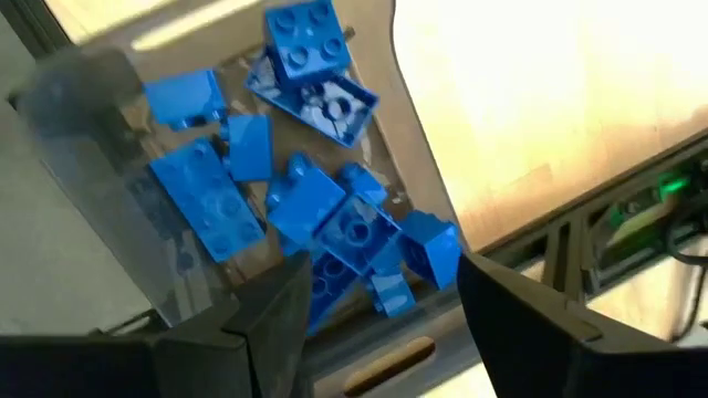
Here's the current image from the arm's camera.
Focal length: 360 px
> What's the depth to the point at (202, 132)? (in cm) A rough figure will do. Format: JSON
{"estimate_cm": 19}
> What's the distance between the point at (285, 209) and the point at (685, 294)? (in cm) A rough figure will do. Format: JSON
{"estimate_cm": 36}
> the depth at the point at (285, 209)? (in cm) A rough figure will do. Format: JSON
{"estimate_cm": 15}
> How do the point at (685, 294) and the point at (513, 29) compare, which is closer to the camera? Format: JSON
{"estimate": "point at (513, 29)"}
